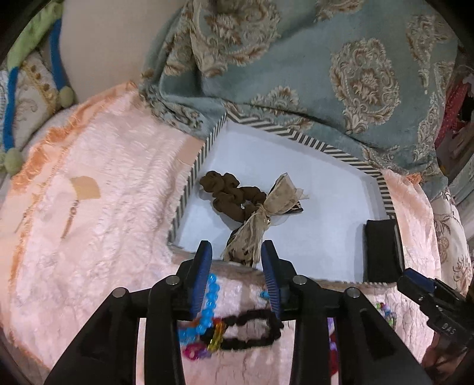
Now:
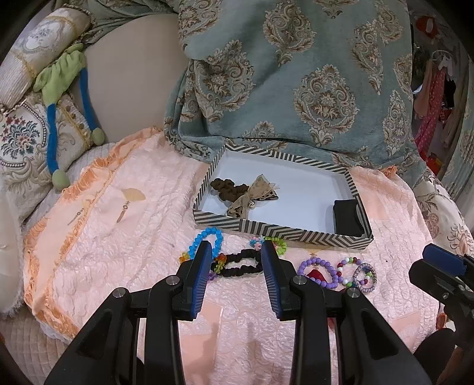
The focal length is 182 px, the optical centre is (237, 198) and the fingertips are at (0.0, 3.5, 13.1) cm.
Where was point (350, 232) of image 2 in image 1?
[383, 274]
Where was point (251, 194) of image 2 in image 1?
[268, 208]
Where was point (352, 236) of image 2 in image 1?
[385, 282]
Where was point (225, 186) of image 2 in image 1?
[224, 189]
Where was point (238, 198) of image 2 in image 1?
[248, 219]
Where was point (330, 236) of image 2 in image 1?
[359, 284]
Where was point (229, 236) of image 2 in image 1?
[229, 283]
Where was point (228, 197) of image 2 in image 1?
[229, 211]
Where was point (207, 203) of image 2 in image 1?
[194, 214]
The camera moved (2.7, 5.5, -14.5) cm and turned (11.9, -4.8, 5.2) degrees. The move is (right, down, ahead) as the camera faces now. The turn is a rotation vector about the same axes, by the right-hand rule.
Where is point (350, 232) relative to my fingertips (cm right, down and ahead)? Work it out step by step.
In image 1: (383, 274)
Lens distortion: too large to triangulate
Depth by eye ~ 26.6 cm
Right of the camera ~ 19.4 cm
Down from the camera ~ 5.9 cm
From the fingertips = (right, down, depth) - fingertips = (19.4, 5.9, 26.6) - (0.0, 3.5, 13.1) = (19.4, 2.4, 13.5) cm
Between the fingers? no
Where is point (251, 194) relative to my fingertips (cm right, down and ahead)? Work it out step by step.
In image 1: (268, 208)
Lens distortion: small
With the camera's turn undone = (268, 208) rotated by (-11.9, 4.8, -5.2) degrees = (288, 244)
Shift in y = 244 - 194 = 50 px
Pixels from centre = 244 - 198 = 46 px
Depth = (focal length * move down - pixels from centre * move ahead) / shift = (182 * 5.5 - 46 * (-14.5)) / 50 = (1001 - (-667)) / 50 = 1668 / 50 = 33.4 cm
Right of the camera = (x - centre x) * depth / focal length = (251 - 237) * 33.4 / 182 = 2.6 cm
Down from the camera = (y - centre y) * depth / focal length = (194 - 198) * 33.4 / 182 = -0.7 cm
From the fingertips = (right, down, depth) - fingertips = (2.6, -0.7, 33.4) - (0.0, 3.5, 13.1) = (2.6, -4.2, 20.3) cm
Between the fingers? no
